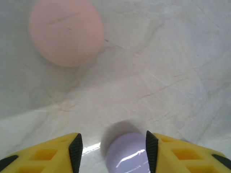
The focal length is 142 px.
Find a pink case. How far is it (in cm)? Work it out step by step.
Location: (66, 32)
Opposite edges: (30, 33), (103, 33)
Span in the image = 103 - 30 = 73 px
Physical span ≈ 5.4 cm
Depth = focal length × physical span / span in the image = 142 × 5.4 / 73 = 10.5 cm
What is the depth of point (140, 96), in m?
0.14
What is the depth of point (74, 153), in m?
0.08
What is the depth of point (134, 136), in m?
0.14
